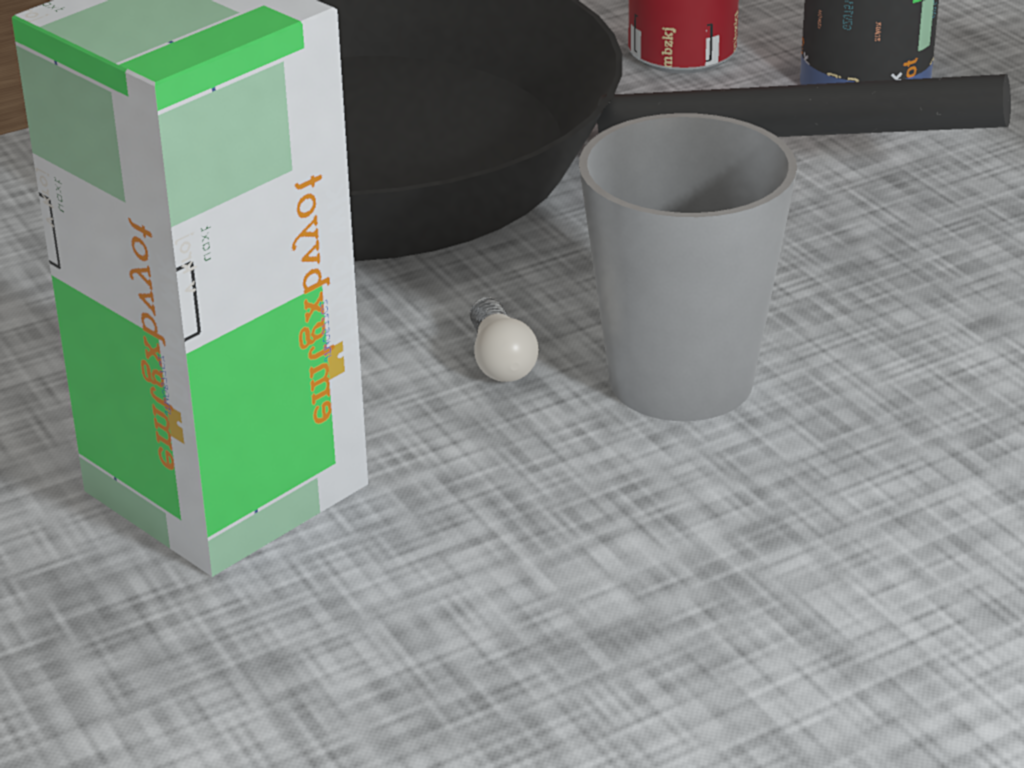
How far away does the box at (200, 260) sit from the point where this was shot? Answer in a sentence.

The image puts the box at (200, 260) at a depth of 71 cm.

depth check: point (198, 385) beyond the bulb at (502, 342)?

Nope.

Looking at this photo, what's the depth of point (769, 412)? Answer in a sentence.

The distance between the lens and point (769, 412) is 85 cm.

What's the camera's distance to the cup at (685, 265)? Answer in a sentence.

Relative to the camera, the cup at (685, 265) sits at a depth of 79 cm.

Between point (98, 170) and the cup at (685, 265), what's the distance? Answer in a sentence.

Measured point to point, point (98, 170) and the cup at (685, 265) are 21 cm apart.

